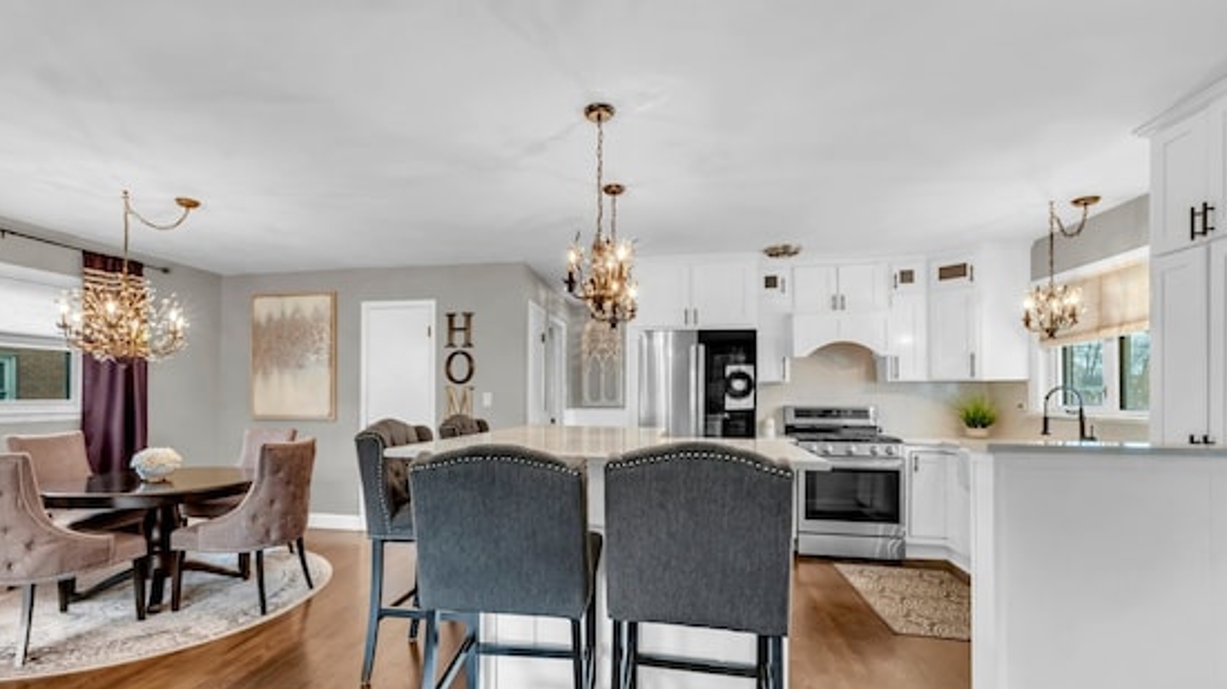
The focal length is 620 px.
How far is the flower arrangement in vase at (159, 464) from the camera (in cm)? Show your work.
Opposite edges: (129, 463), (182, 463)
Actual span ≈ 31.1 cm
Apparent span = 182 - 129 = 53 px
Distance = focal length × actual span / apparent span = 620 × 31.1 / 53 = 363.8 cm
